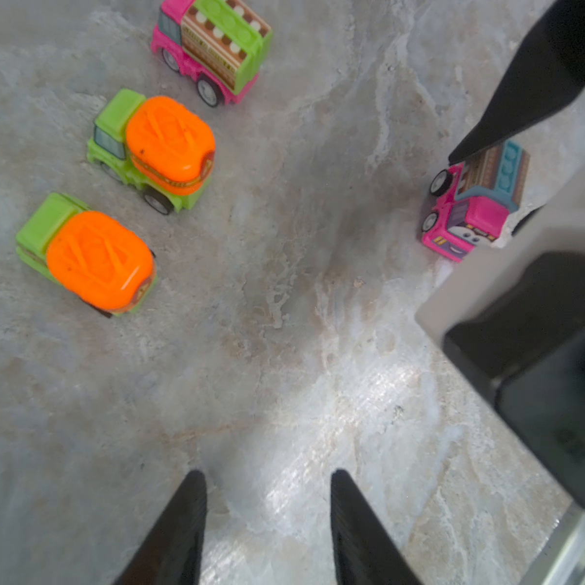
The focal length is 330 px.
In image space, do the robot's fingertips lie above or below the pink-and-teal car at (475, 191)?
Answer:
below
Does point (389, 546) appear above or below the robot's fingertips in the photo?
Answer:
below
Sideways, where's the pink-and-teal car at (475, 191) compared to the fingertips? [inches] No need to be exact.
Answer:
right: 4 inches
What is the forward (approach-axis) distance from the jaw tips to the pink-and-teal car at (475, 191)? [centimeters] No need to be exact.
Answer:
approx. 9 centimeters
